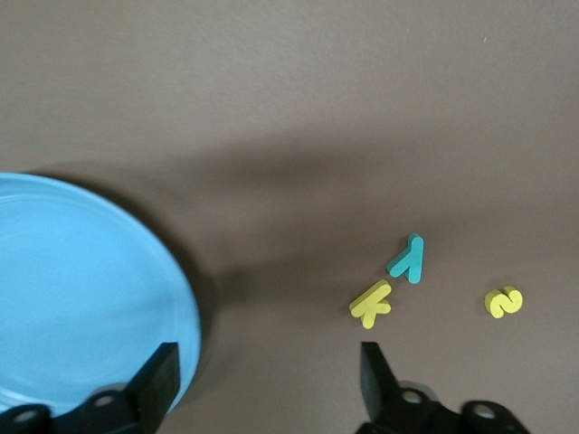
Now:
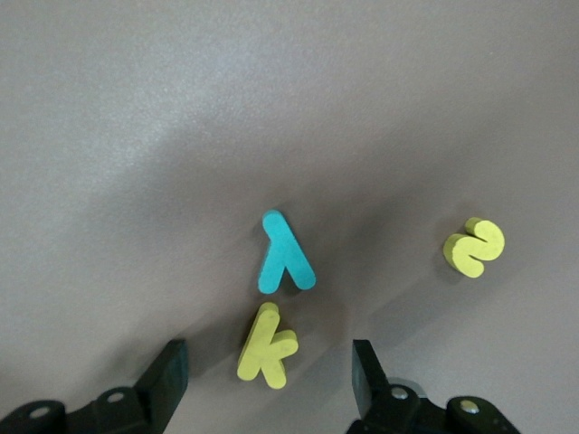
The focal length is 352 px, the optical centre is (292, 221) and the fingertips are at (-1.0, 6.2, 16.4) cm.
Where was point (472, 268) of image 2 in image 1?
[497, 312]
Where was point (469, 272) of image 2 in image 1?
[494, 314]
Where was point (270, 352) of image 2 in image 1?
[374, 307]
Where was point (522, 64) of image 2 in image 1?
out of view
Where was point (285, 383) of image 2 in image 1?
[371, 327]
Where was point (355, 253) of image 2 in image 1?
[444, 276]
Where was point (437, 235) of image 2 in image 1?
[487, 286]
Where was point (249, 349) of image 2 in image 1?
[366, 300]
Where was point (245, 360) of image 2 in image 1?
[360, 305]
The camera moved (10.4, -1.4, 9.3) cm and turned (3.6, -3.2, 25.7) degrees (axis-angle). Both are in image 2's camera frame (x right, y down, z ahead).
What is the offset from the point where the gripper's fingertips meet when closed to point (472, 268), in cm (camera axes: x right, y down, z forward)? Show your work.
In image 1: (497, 312)
Lens distortion: small
With the camera's turn undone = (497, 312) rotated by (-3.6, 3.2, -25.7) degrees = (551, 231)
Parallax in x = 551 - 472 = 79 px
Pixels from centre = 551 - 292 = 259 px
Depth = (focal length · move right - pixels from centre · move ahead) / parallax = (352 · 10.4 - 259 · 9.3) / 79 = (3660.8 - 2408.7) / 79 = 1252.1 / 79 = 15.8 cm
Right of the camera = (x - centre x) · depth / focal length = (472 - 292) · 15.8 / 352 = 8.1 cm
Down from the camera = (y - centre y) · depth / focal length = (268 - 221) · 15.8 / 352 = 2.1 cm
From the fingertips = (right, down, depth) - fingertips = (8.1, 2.1, 15.8) - (-1.0, 6.2, 16.4) = (9.1, -4.1, -0.6) cm
Between the fingers? no
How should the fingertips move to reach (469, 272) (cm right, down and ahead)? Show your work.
In image 1: (494, 314)
Lens distortion: small
With the camera's turn undone = (494, 314) rotated by (-3.6, 3.2, -25.7) degrees = (549, 234)
Parallax in x = 549 - 469 = 80 px
Pixels from centre = 549 - 292 = 257 px
Depth = (focal length · move right - pixels from centre · move ahead) / parallax = (352 · 10.4 - 257 · 9.3) / 80 = (3660.8 - 2390.1) / 80 = 1270.7 / 80 = 15.9 cm
Right of the camera = (x - centre x) · depth / focal length = (469 - 292) · 15.9 / 352 = 8.0 cm
Down from the camera = (y - centre y) · depth / focal length = (272 - 221) · 15.9 / 352 = 2.3 cm
From the fingertips = (right, down, depth) - fingertips = (8.0, 2.3, 15.9) - (-1.0, 6.2, 16.4) = (9.0, -3.9, -0.5) cm
Between the fingers? no
